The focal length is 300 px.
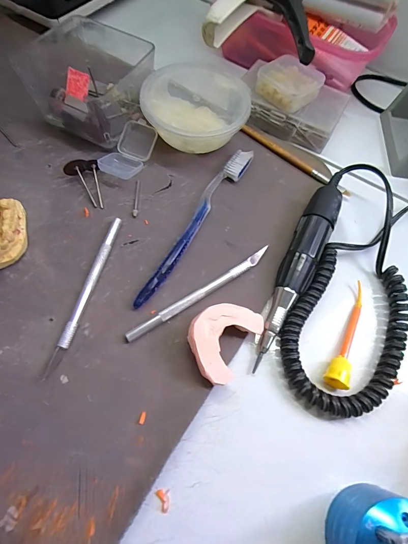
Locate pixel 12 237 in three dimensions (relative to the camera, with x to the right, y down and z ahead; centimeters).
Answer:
(-15.2, -2.7, 23.7)

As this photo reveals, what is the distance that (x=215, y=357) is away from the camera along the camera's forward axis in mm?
206

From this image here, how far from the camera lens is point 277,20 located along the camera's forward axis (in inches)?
12.60

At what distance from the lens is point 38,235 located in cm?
26.0

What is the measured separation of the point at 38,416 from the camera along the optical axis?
0.203m

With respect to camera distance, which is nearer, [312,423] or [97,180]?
[312,423]

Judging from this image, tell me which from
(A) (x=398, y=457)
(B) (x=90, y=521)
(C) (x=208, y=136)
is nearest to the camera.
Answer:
(B) (x=90, y=521)

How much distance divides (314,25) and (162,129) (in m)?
0.228

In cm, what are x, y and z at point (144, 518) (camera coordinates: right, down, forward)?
(-3.7, 15.3, 18.5)

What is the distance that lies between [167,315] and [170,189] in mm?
128

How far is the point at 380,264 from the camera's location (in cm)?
25.7

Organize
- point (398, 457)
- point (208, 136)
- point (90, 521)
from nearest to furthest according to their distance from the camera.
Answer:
point (90, 521)
point (398, 457)
point (208, 136)

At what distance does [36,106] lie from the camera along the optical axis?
0.301m

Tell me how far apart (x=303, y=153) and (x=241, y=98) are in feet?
0.294

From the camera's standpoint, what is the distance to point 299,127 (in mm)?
315

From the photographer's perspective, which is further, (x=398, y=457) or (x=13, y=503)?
(x=398, y=457)

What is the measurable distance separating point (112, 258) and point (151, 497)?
0.575 feet

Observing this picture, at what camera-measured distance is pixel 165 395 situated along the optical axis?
21.1 centimetres

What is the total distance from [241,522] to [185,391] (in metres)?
0.085

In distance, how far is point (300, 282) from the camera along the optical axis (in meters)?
0.240

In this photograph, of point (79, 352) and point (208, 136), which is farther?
point (208, 136)

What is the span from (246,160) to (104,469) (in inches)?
11.03

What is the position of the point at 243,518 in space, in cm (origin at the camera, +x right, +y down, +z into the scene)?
(2.5, 15.5, 18.8)
